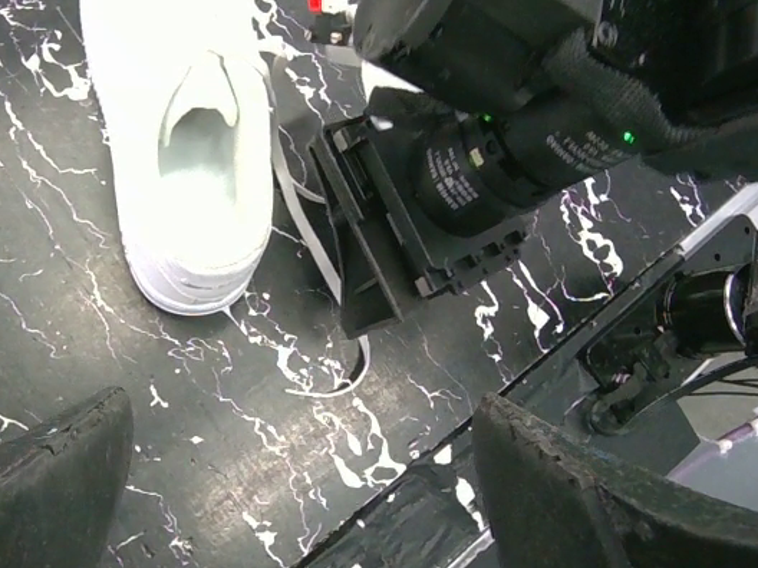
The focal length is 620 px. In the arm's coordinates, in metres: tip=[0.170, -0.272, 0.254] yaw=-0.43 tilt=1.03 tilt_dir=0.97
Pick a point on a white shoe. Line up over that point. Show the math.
White shoe: pixel (180, 73)
Where the gripper would land: (199, 404)
Offset right in the image ≈ -0.023 m
Offset up in the image ≈ 0.169 m
Image right, in the arm's axes = (cos(yaw), sin(yaw)) = (cos(-0.43), sin(-0.43)) = (0.909, -0.417)
Image up, in the arm's axes = (-sin(yaw), cos(yaw)) = (0.417, 0.909)
Move = offset right × image right + offset up × image up = -0.023 × (0.909, -0.417) + 0.169 × (0.417, 0.909) = (0.050, 0.163) m
New position = tip + move = (0.170, -0.272) + (0.050, 0.163) = (0.220, -0.109) m
Distance to move = √(0.050² + 0.163²) = 0.170 m
Lined up before moving (within 0.02 m)? 0.170 ≥ 0.02, so no
